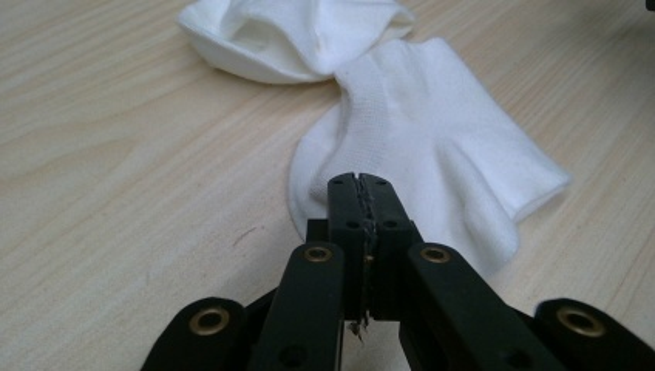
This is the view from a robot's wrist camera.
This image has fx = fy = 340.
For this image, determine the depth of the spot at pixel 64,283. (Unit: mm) 104 millimeters
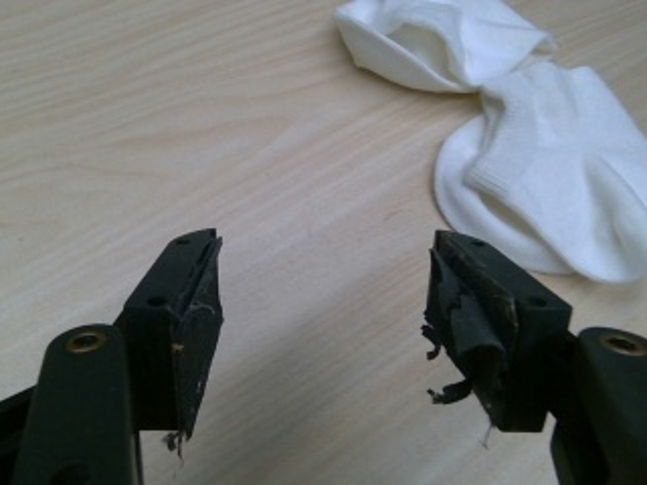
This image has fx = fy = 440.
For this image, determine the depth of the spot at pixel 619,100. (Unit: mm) 214 millimeters
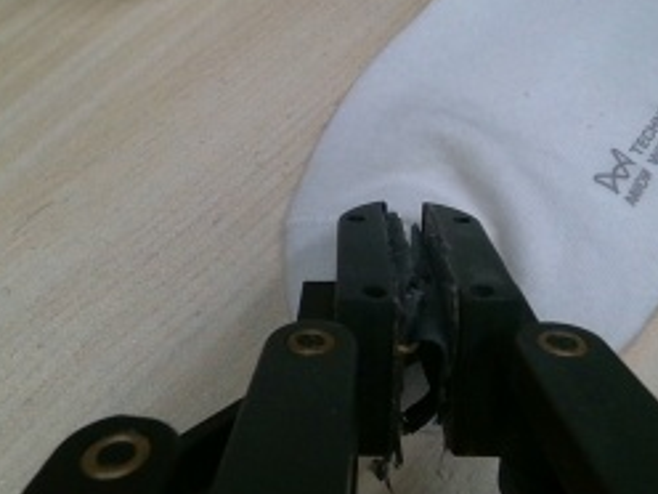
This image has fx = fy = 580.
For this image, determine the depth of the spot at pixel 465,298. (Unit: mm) 71 millimeters
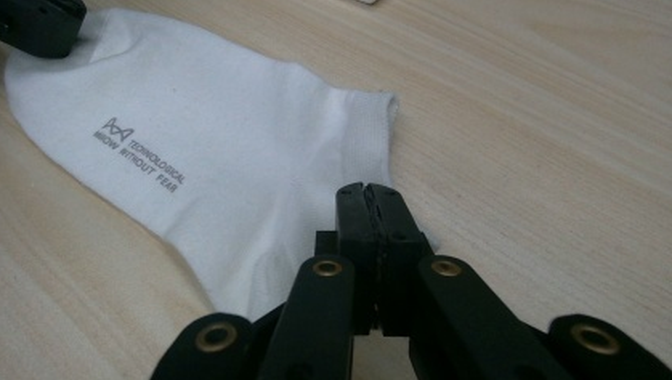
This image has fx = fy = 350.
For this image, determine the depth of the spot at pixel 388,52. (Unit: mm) 150 millimeters
